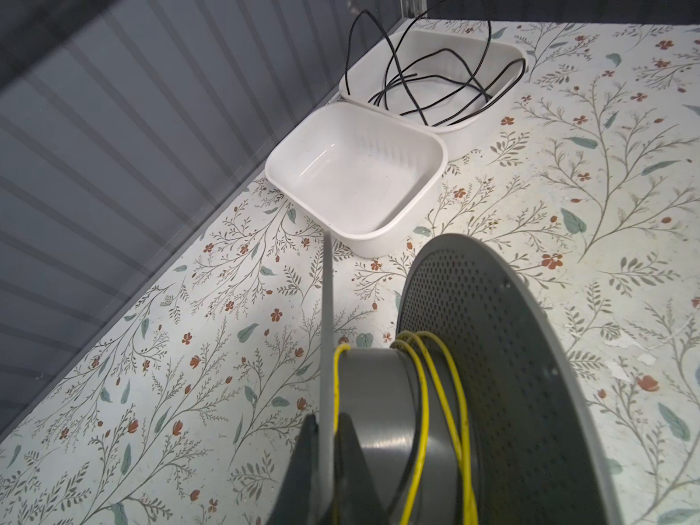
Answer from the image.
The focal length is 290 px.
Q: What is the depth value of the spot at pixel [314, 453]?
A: About 3.0 inches.
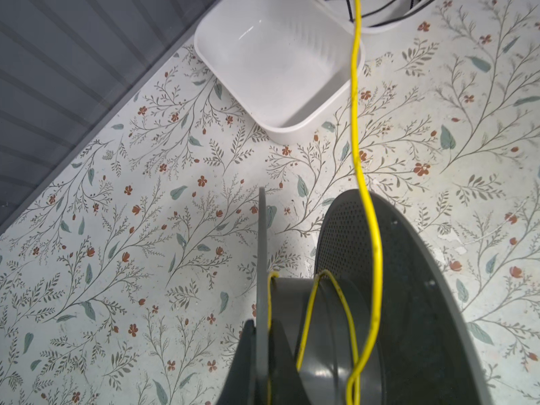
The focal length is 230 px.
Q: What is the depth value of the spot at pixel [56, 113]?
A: About 16.1 inches.
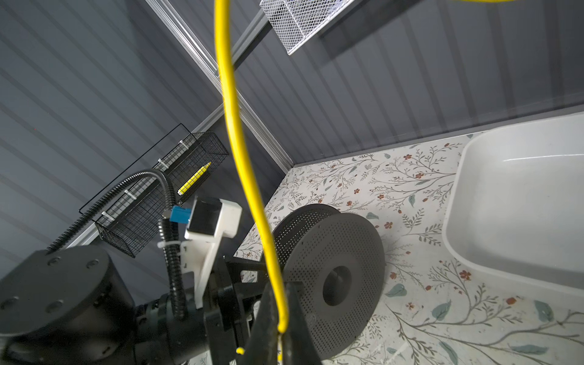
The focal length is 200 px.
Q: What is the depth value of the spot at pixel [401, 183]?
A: About 18.6 inches.
